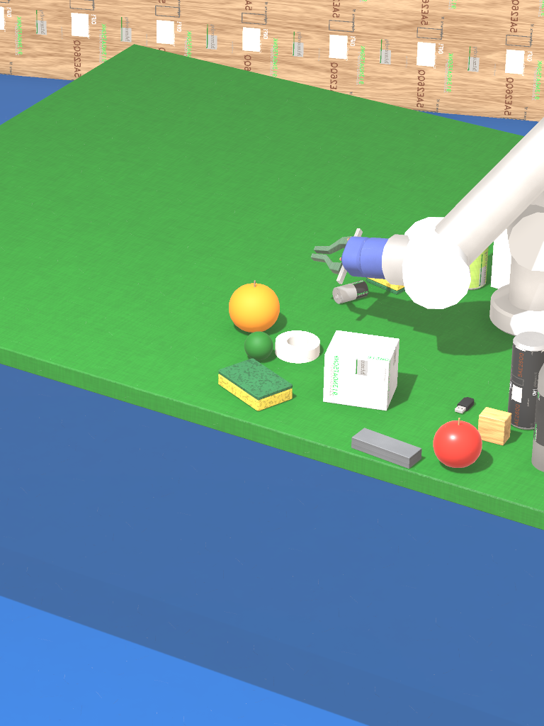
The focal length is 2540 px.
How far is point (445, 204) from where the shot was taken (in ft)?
13.905

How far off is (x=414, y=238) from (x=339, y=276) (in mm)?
147

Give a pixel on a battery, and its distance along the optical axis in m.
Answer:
(350, 291), 3.912 m

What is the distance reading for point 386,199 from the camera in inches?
167.34

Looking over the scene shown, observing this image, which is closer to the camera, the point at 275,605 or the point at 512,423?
the point at 512,423

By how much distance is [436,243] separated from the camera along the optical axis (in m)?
3.659

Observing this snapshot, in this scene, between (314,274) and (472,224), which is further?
(314,274)

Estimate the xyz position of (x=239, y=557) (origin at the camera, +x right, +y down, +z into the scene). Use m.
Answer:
(-0.058, 0.349, 4.549)

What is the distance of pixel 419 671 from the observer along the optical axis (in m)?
4.260

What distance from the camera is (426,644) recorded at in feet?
14.195

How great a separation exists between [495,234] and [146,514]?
121.7 centimetres

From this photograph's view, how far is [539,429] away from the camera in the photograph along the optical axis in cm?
347.7

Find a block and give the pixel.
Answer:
(494, 425)

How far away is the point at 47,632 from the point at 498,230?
1162mm

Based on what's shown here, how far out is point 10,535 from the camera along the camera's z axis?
4.597m

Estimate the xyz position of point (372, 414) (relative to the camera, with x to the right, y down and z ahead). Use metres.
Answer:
(0.144, 0.073, 3.627)

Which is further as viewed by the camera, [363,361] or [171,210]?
[171,210]

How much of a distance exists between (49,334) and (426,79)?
2.640 m

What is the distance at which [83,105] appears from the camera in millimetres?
4570
